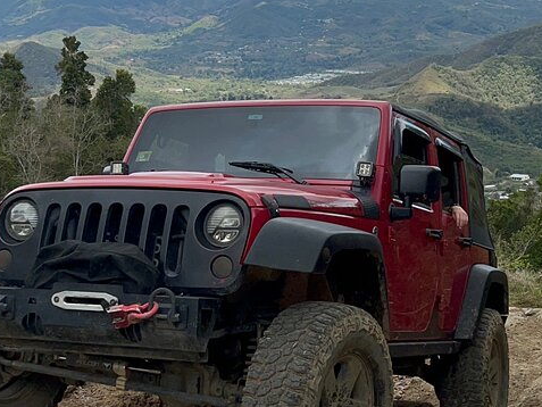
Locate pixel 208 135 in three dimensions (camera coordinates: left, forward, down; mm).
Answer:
(348, 5127, -376)

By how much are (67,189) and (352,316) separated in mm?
1307

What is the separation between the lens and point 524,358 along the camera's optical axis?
8.06 meters

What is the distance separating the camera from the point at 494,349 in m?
6.25

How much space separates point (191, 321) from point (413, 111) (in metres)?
2.57

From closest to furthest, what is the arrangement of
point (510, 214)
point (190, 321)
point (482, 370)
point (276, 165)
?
1. point (190, 321)
2. point (276, 165)
3. point (482, 370)
4. point (510, 214)

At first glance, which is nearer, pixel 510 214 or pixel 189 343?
pixel 189 343

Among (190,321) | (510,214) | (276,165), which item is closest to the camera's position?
(190,321)

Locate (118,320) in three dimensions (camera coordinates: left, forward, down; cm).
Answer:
(57, 345, 44)

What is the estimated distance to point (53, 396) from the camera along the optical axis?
15.0 feet

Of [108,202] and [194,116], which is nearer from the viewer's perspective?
[108,202]

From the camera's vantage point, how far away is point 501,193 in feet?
177

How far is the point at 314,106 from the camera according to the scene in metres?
5.07

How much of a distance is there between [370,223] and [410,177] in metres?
0.34

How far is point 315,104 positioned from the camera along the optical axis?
16.7 feet

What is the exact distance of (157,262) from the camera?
143 inches

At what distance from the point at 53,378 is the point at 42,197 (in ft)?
3.61

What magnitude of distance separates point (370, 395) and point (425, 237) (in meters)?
1.37

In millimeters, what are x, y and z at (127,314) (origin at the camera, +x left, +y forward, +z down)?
(537, 3450, 416)

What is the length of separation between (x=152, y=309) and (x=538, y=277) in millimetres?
10346

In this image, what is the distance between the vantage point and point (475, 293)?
5898 millimetres

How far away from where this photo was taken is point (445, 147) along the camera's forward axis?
6.00 m

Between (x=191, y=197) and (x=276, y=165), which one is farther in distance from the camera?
(x=276, y=165)
